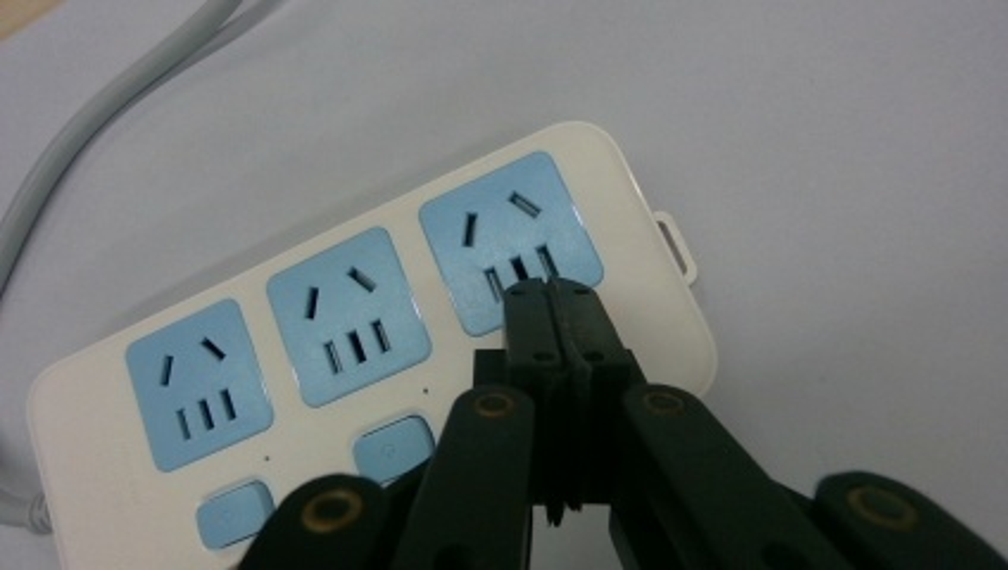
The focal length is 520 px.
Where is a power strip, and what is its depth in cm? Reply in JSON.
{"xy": [288, 381], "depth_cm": 12.2}
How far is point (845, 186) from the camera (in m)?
0.14
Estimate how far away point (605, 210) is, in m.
0.12
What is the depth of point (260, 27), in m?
0.17
